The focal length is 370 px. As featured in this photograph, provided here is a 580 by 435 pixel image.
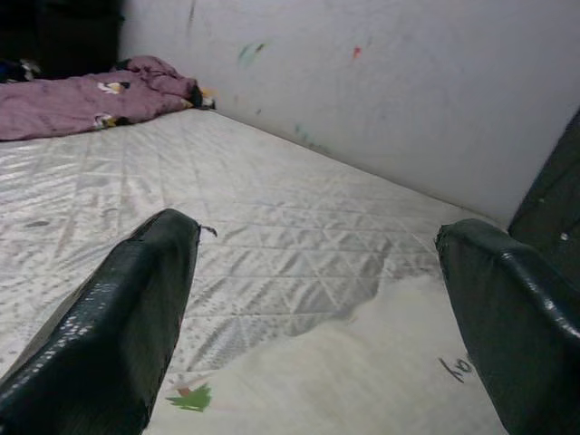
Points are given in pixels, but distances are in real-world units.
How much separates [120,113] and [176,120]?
0.207m

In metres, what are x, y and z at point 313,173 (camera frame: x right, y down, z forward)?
(0.078, -0.132, 1.231)

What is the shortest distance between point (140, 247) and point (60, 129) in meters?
1.183

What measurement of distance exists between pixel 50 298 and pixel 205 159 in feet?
2.148

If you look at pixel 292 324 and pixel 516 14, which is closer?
pixel 292 324

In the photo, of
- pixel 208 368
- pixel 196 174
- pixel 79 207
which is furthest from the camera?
pixel 196 174

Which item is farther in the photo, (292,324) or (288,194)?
(288,194)

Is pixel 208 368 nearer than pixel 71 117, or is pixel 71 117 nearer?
pixel 208 368

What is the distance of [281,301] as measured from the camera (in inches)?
26.15

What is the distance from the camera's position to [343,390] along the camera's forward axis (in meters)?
0.348

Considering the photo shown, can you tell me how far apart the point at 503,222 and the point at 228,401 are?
3.932 ft

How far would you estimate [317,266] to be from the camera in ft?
2.564

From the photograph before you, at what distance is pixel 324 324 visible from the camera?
1.523ft

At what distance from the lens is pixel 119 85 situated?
1.417 m

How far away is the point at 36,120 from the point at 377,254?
1008 mm

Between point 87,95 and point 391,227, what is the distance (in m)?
1.116

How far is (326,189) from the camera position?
114.6 cm

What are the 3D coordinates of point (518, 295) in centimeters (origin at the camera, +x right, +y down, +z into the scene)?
(4.3, 1.5, 6.8)

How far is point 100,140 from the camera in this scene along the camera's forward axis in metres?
1.070

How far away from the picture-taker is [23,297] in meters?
0.536

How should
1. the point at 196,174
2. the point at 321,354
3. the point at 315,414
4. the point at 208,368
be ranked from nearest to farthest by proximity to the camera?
the point at 315,414
the point at 321,354
the point at 208,368
the point at 196,174

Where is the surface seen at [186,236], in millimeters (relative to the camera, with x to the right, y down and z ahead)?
(-25, 6, 89)

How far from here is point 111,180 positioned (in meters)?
0.886
